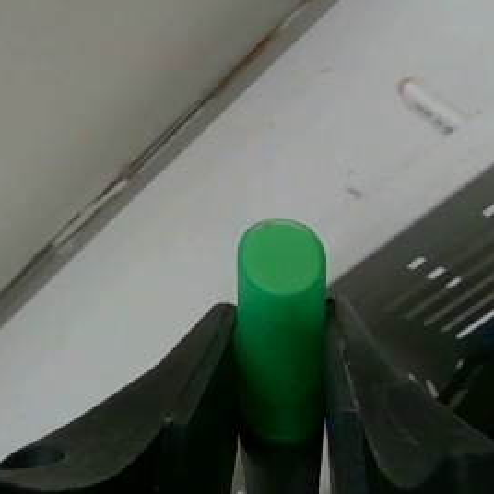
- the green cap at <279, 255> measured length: 0.040 m
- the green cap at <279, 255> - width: 0.015 m
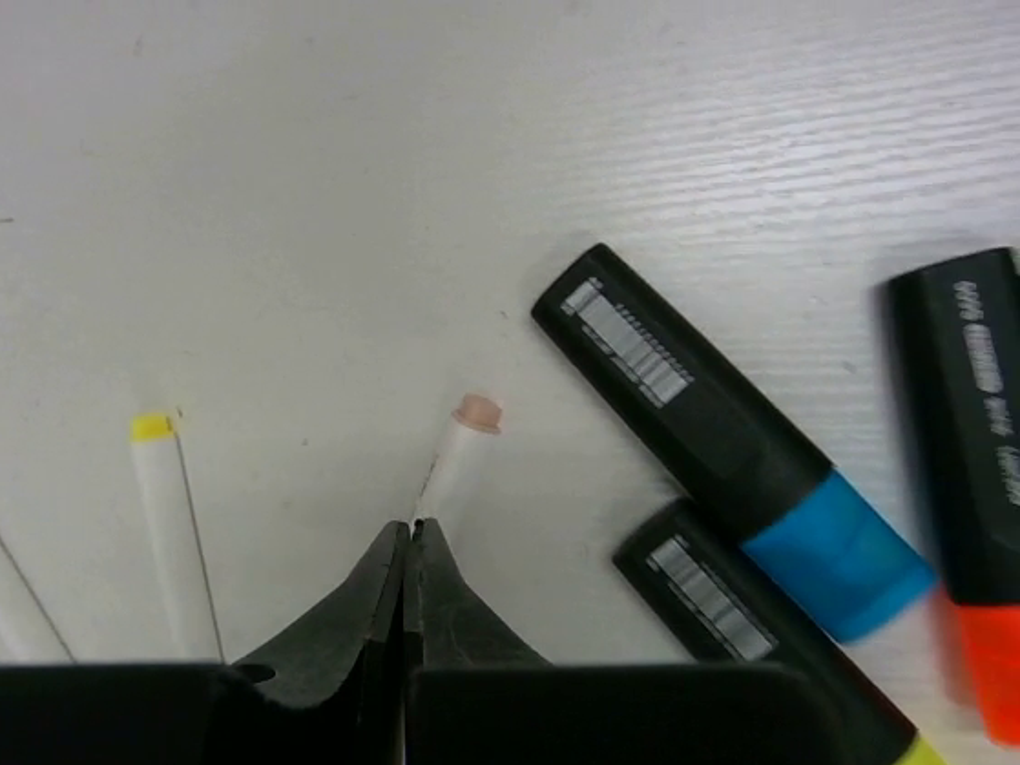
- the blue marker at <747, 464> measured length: 0.103 m
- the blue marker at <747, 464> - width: 0.027 m
